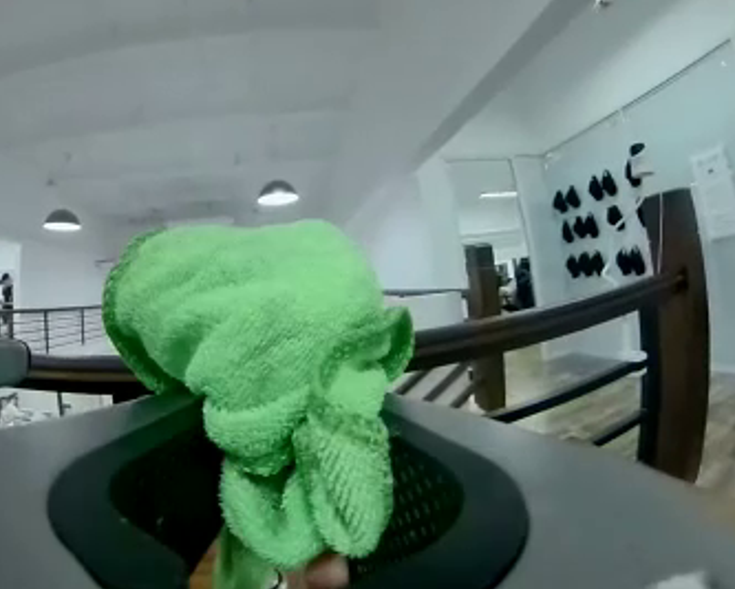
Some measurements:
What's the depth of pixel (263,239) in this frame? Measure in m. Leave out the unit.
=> 0.1
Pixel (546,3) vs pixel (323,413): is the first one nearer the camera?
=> no
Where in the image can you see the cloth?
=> (263,356)
